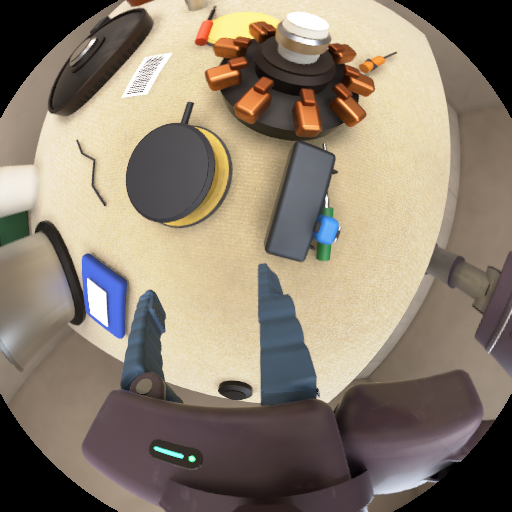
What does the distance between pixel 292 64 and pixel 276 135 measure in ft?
0.40

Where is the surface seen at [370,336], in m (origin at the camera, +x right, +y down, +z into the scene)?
(0.320, 0.225, 0.380)

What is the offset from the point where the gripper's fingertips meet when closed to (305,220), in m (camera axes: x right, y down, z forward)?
(0.059, -0.071, 0.022)

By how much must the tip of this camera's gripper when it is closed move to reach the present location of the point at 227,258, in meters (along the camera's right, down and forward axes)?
(-0.056, -0.021, 0.119)

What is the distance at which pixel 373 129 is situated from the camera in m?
0.23

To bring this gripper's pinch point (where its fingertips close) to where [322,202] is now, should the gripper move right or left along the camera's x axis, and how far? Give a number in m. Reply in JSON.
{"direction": "right", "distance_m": 0.081}

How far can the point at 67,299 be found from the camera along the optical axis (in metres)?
0.30

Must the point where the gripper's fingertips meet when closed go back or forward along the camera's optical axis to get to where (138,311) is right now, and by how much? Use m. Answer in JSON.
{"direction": "back", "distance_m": 0.060}

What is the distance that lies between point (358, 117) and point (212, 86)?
20.8 cm

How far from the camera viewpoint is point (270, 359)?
6.6 cm

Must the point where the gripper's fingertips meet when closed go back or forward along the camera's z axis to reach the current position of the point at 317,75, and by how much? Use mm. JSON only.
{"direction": "back", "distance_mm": 63}

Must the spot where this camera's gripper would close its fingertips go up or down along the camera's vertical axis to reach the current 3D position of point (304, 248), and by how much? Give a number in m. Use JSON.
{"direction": "up", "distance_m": 0.035}

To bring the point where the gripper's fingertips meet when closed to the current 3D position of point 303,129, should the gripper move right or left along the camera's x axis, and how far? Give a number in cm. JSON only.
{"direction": "right", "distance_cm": 5.4}

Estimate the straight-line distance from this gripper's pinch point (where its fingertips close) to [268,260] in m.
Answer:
0.12

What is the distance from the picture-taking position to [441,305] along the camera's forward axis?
984 mm

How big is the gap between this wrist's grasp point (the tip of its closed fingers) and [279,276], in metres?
0.14

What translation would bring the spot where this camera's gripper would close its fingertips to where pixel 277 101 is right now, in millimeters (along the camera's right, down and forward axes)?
(26, -247, -11)

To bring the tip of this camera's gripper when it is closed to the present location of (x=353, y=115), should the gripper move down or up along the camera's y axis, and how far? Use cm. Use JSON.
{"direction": "up", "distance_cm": 21.8}

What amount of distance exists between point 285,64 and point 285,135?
11.6cm

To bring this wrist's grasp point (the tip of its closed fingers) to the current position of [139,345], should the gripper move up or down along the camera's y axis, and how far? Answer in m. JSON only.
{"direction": "down", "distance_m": 0.034}
